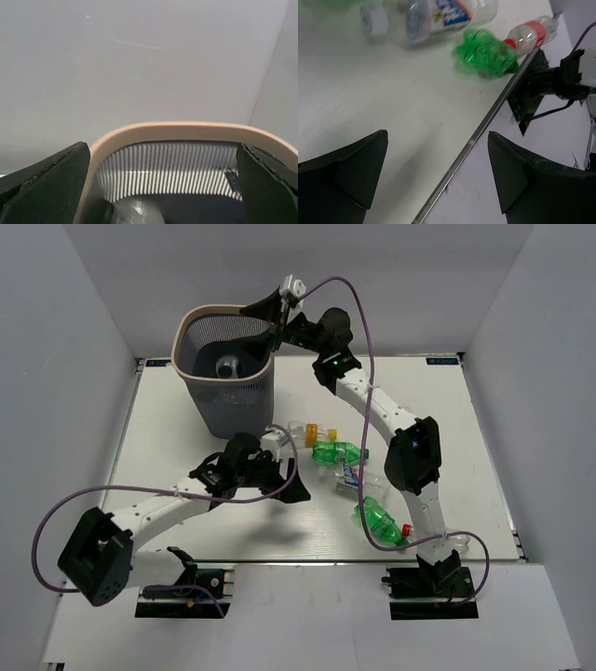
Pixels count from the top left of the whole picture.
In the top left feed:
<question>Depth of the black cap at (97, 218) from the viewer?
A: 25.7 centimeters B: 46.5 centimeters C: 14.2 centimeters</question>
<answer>A</answer>
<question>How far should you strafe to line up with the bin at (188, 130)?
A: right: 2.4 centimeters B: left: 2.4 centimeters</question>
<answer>A</answer>
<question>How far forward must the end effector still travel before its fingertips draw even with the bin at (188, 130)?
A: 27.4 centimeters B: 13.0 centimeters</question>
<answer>B</answer>
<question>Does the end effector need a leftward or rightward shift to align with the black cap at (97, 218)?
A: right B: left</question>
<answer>B</answer>
